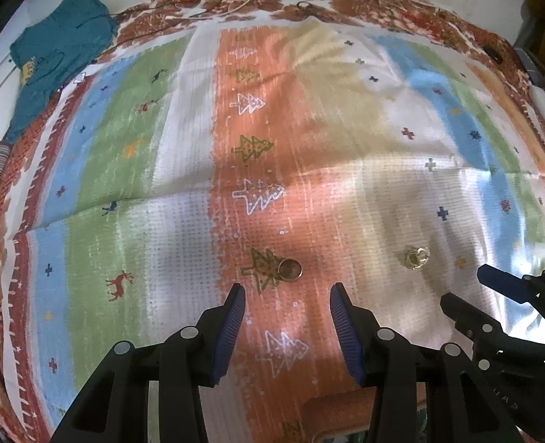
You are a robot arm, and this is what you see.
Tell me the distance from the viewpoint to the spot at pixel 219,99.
10.2 in

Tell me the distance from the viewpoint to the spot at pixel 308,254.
7.6 in

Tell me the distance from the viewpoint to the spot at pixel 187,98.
10.4 in

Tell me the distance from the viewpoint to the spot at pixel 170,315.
6.6 in

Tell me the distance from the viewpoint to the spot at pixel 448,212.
8.0 in

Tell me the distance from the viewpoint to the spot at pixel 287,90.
10.6 in

